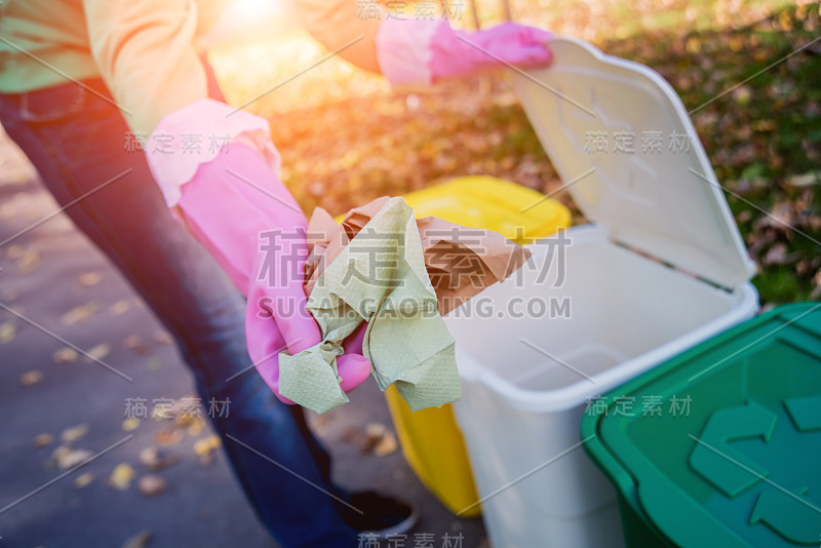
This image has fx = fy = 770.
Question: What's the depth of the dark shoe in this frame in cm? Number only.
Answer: 122.4

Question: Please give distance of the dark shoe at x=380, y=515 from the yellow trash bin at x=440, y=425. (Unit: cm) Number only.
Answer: 21.7

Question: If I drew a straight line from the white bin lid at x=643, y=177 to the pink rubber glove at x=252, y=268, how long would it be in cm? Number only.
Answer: 51.2

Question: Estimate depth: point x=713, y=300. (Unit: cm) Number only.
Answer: 96.7

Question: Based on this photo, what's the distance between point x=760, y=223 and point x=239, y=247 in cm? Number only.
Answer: 114.3

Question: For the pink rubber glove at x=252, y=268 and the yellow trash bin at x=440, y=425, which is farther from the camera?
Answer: yellow trash bin

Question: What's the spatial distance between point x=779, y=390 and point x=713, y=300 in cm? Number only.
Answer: 18.5

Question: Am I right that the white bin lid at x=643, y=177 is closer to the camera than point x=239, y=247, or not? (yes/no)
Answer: No

